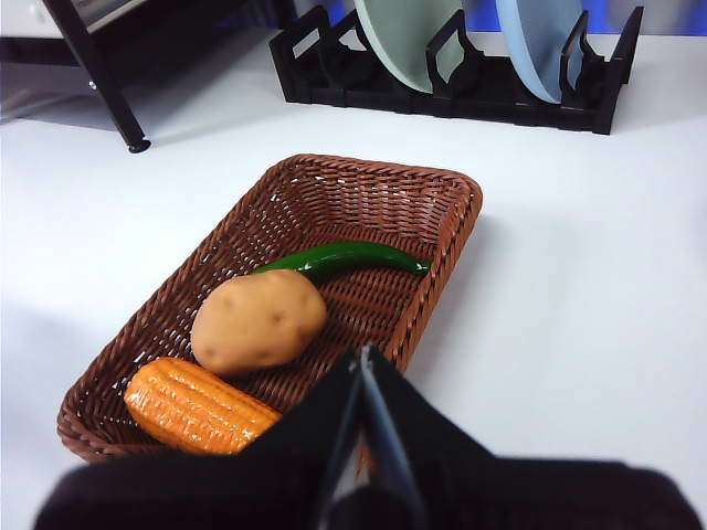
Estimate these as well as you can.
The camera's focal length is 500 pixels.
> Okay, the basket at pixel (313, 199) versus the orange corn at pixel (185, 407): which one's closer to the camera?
the orange corn
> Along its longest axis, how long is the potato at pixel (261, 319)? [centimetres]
8.7 cm
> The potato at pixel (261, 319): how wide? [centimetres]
6.1 cm
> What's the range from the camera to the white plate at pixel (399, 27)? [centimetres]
55.2 cm
